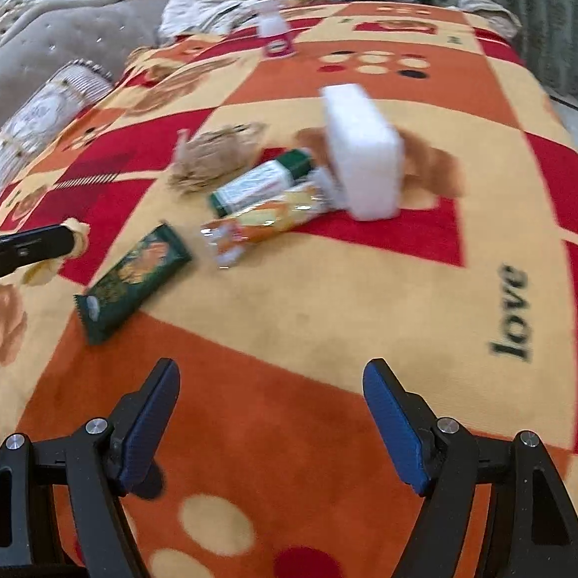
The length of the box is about 7.4 cm.
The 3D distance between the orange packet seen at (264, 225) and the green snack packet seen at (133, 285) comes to 9.4 cm.
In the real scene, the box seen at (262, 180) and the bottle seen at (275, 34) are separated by 34.6 cm, point to point.
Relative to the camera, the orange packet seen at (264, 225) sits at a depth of 18.0 cm.
